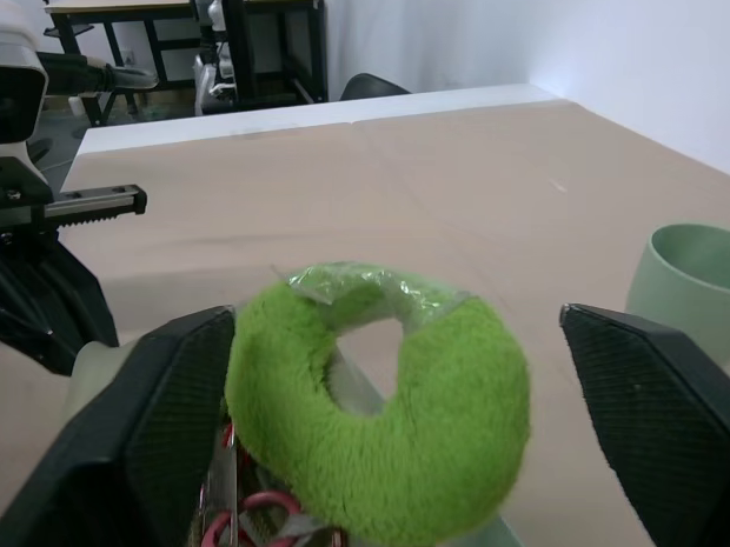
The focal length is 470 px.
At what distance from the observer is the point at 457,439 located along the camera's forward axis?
0.089 meters

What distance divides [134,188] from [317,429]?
0.562ft

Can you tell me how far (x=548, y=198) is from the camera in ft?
1.674

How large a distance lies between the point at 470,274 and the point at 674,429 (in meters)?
0.334

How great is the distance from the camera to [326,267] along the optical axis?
4.25 inches

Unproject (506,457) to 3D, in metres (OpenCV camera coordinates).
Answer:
(0.027, 0.035, 0.089)

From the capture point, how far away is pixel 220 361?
3.45 inches

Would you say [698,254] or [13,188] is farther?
[698,254]

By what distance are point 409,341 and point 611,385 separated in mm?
38

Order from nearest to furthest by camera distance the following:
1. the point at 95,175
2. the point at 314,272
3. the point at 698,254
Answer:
the point at 314,272 → the point at 698,254 → the point at 95,175

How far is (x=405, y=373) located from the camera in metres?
0.092

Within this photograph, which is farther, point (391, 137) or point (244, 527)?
point (391, 137)

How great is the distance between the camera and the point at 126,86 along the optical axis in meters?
0.252

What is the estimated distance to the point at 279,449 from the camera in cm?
10.0

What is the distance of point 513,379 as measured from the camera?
0.094 metres

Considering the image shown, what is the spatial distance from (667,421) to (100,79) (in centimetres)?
27.1

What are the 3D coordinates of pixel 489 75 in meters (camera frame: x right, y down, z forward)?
(0.257, -0.410, 0.959)

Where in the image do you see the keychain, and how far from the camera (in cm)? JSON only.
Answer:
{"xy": [383, 424], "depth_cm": 9.6}
